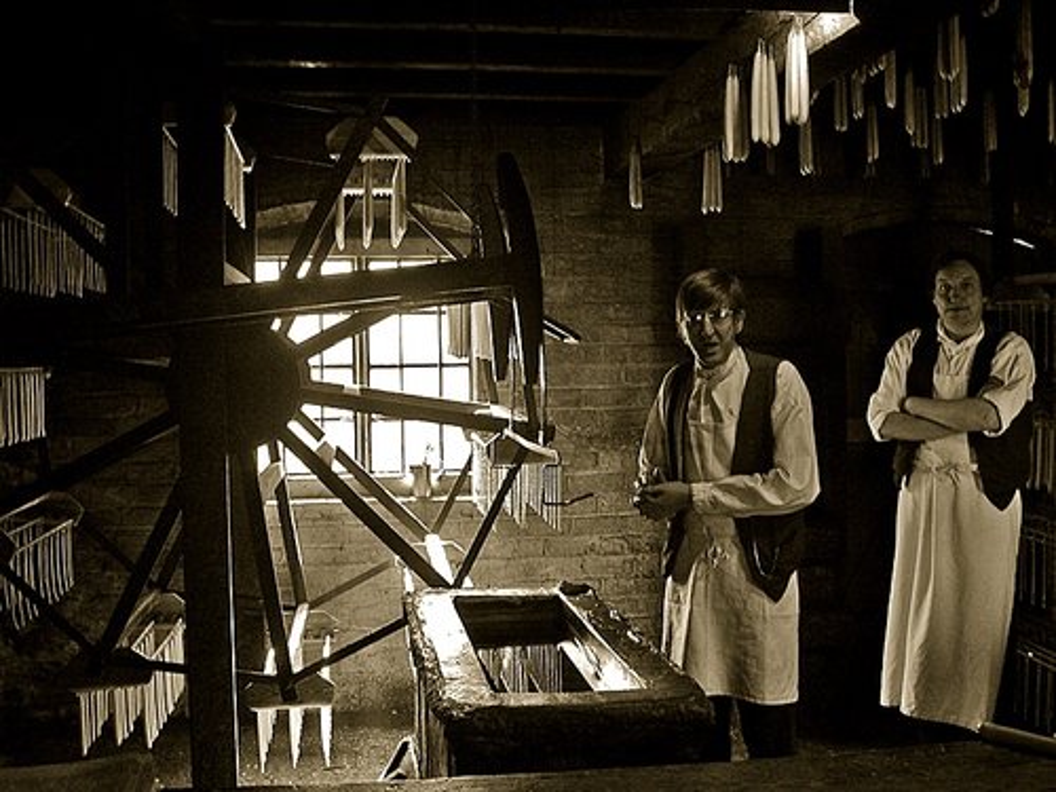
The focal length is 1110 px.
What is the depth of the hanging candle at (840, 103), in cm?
469.1
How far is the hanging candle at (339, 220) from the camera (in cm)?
545.3
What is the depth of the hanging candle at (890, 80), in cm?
399.8
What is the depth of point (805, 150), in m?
4.520
